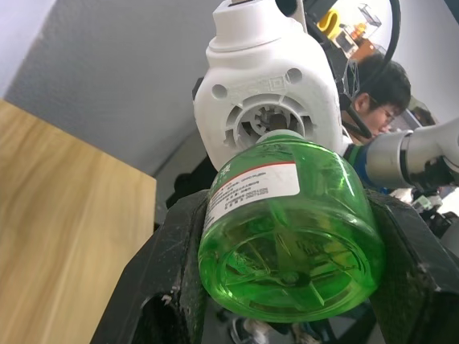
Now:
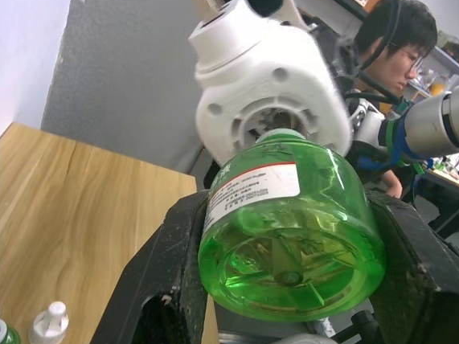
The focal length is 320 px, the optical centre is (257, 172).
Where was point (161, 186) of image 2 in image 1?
[118, 181]
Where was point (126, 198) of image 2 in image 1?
[78, 186]
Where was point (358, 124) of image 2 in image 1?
hidden
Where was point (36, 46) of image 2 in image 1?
[16, 13]
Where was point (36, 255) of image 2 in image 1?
out of view
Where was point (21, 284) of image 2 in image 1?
out of view
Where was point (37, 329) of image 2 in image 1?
out of view
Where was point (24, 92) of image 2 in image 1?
out of view
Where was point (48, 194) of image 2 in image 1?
out of view
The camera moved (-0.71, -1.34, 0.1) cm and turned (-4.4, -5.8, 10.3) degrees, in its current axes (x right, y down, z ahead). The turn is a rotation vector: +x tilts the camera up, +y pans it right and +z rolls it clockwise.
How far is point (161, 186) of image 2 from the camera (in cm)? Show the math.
Same point in image 1: (118, 181)
Lens distortion: small
With the camera's turn undone = (118, 181) rotated by (4.4, 5.8, -10.3) degrees = (157, 178)
Disparity in y = 178 - 186 = -8 px, too small to triangulate
Depth ~ 51.9 cm
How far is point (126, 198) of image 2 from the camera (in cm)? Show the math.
Same point in image 1: (78, 186)
Lens distortion: small
With the camera's turn undone = (78, 186) rotated by (4.4, 5.8, -10.3) degrees = (122, 189)
Disparity in y = 189 - 198 = -9 px, too small to triangulate
Depth ~ 45.4 cm
